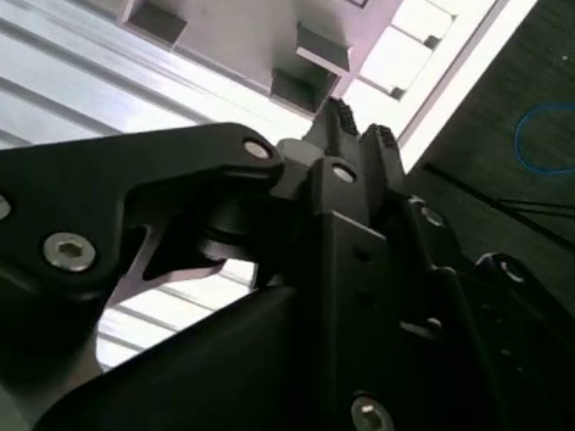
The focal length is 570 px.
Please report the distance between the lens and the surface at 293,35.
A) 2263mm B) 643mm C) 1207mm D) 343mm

D

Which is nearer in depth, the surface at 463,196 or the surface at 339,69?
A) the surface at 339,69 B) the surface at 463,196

A

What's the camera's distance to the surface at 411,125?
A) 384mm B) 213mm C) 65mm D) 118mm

A

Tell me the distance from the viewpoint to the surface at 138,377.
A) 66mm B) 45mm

A

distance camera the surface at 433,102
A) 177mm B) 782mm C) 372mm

C

